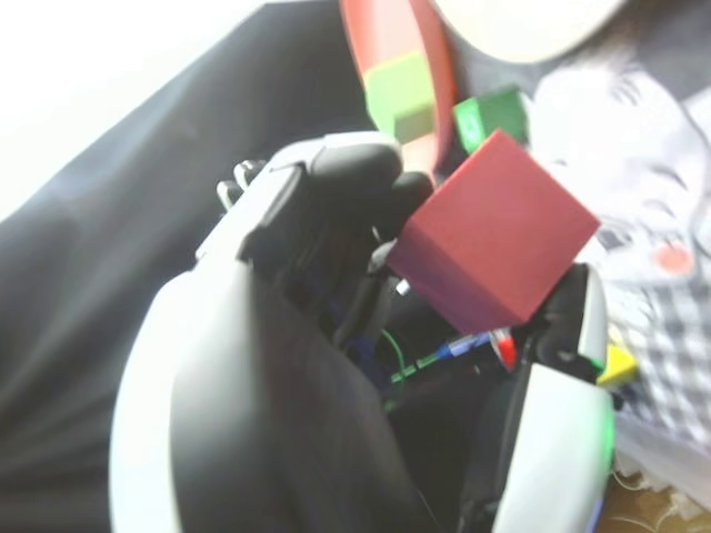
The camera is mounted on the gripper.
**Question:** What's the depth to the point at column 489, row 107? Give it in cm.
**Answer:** 21.7 centimeters

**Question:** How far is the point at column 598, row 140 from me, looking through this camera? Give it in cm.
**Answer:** 17.2 centimeters

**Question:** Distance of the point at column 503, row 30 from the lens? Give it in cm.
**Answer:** 20.3 centimeters

